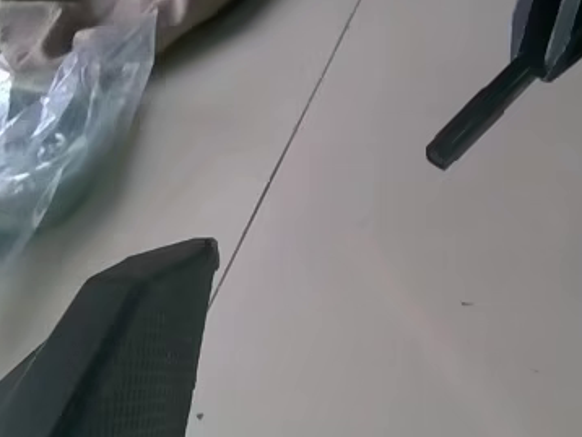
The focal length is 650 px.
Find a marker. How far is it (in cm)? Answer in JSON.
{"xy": [480, 121], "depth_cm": 20.4}
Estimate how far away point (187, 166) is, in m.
0.339
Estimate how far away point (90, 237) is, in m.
0.321
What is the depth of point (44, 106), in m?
0.340
